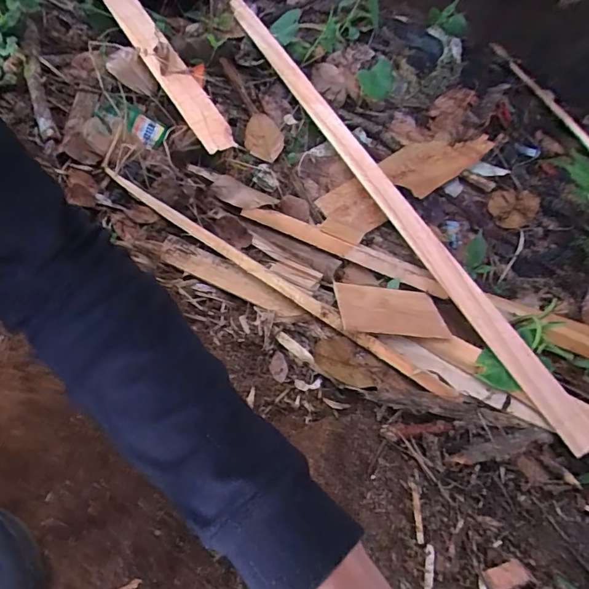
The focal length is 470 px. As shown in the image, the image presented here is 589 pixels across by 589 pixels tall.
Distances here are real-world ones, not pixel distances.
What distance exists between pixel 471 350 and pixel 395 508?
25.8 centimetres

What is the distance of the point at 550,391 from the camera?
0.585 metres

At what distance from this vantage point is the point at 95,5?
35.11 inches

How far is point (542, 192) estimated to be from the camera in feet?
2.907

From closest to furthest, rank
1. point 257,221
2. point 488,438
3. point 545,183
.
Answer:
point 488,438
point 257,221
point 545,183

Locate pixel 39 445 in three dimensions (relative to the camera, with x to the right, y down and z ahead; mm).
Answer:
(-249, 147, 457)

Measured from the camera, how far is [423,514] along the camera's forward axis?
0.469 metres

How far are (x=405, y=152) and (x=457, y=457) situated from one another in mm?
552

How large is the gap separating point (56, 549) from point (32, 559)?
2.6 cm

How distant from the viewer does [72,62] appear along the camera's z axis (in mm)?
861

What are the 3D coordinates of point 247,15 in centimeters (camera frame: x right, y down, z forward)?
(-10.2, -60.4, 100.9)

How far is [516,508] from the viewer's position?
51.0 cm

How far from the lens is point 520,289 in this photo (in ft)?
2.543

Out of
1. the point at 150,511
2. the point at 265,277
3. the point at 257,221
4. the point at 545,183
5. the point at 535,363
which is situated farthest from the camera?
the point at 545,183

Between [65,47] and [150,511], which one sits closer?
[150,511]

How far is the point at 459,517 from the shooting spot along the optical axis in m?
0.476

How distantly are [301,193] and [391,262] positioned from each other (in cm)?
20.9

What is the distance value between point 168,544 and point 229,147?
24.14 inches

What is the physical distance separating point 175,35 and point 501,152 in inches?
26.86

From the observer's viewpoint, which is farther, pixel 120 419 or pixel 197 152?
pixel 197 152

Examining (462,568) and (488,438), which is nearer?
(462,568)

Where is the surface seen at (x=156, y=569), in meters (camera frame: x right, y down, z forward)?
(-0.118, 0.236, 0.401)

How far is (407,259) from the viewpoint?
0.752 m
